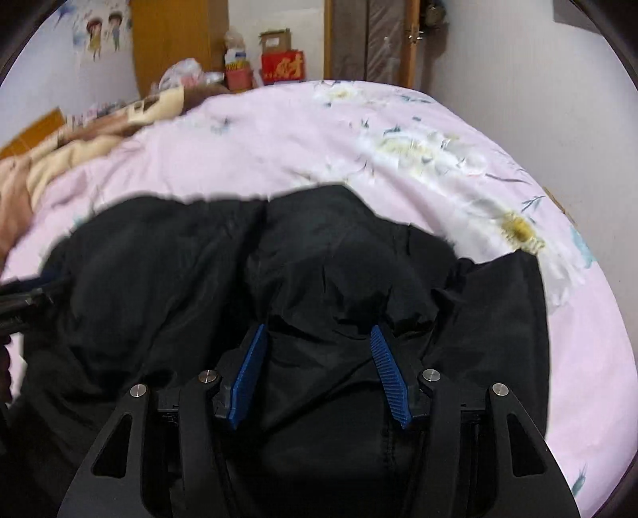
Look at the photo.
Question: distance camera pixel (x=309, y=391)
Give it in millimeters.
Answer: 94 mm

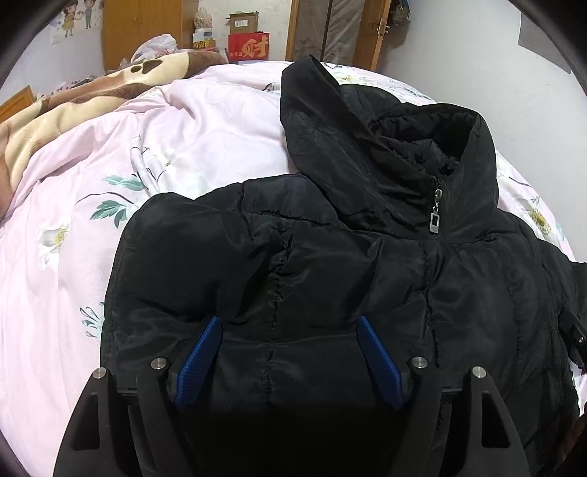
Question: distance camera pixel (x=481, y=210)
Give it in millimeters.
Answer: 172 mm

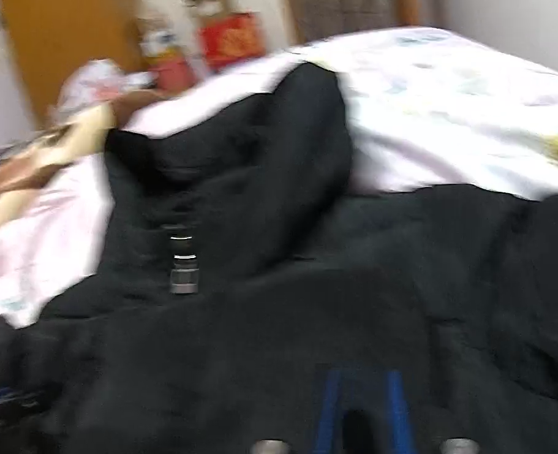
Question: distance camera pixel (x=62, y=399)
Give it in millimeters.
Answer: 194 mm

